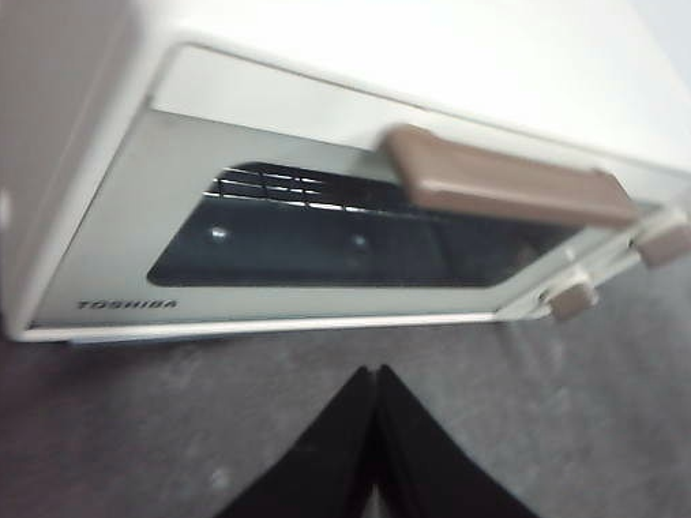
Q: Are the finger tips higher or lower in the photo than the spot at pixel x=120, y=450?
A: higher
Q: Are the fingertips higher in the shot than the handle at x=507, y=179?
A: no
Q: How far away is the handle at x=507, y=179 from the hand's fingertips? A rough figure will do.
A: 12 cm
